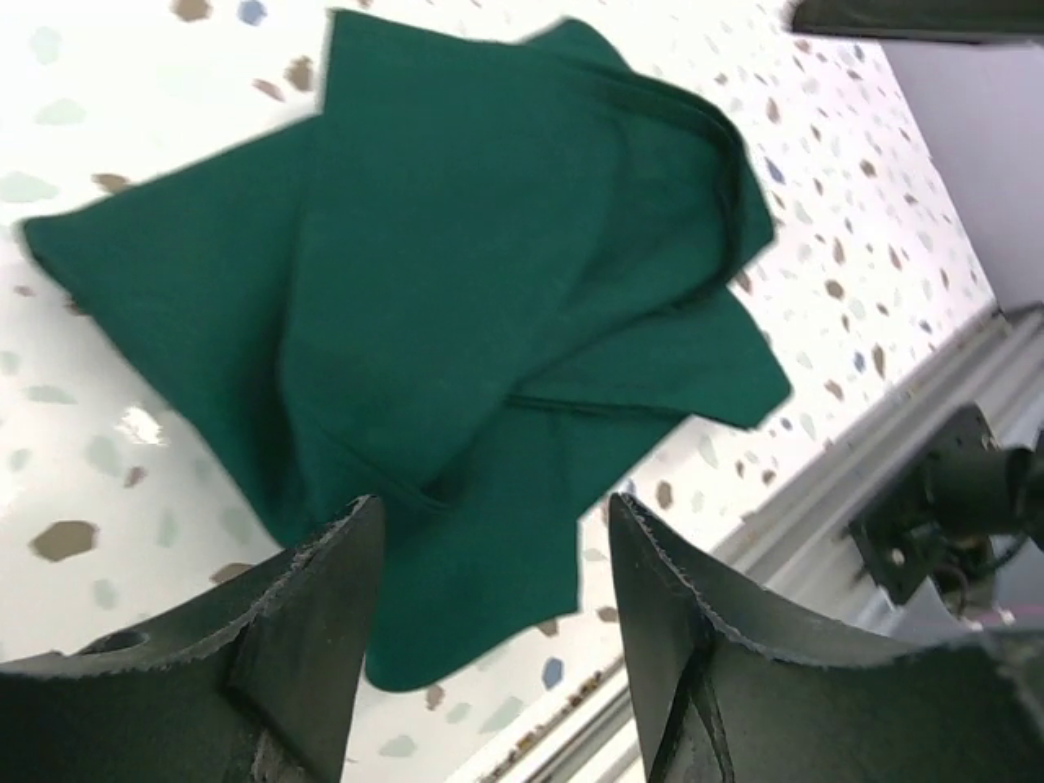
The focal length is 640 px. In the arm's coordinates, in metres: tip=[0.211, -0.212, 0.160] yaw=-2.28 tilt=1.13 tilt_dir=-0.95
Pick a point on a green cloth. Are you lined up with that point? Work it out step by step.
Green cloth: at (441, 297)
Going straight down, the gripper lands at: (406, 514)
Offset right in the image ≈ 0.003 m
Offset up in the image ≈ 0.071 m
Image right, in the arm's axes = (cos(yaw), sin(yaw)) = (cos(-2.28), sin(-2.28)) = (-0.651, -0.759)
Image up, in the arm's axes = (-sin(yaw), cos(yaw)) = (0.759, -0.651)
Move = offset right × image right + offset up × image up = 0.003 × (-0.651, -0.759) + 0.071 × (0.759, -0.651) = (0.052, -0.048) m
New position = tip + move = (0.211, -0.212) + (0.052, -0.048) = (0.263, -0.260) m
Length of the move = √(0.052² + (-0.048)²) = 0.071 m
Lined up (within 0.02 m)? 0.071 ≥ 0.02, so no
